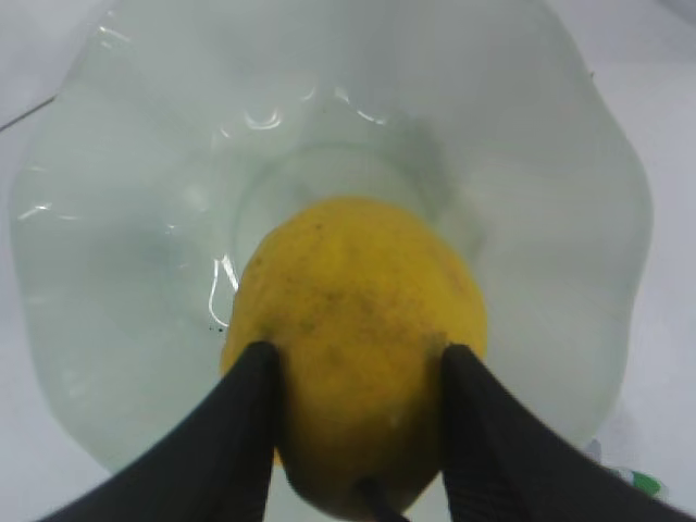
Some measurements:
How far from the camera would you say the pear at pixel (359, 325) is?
10.6 centimeters
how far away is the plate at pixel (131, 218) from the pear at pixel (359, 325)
14.1 centimeters
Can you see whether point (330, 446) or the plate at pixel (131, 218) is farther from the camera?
the plate at pixel (131, 218)
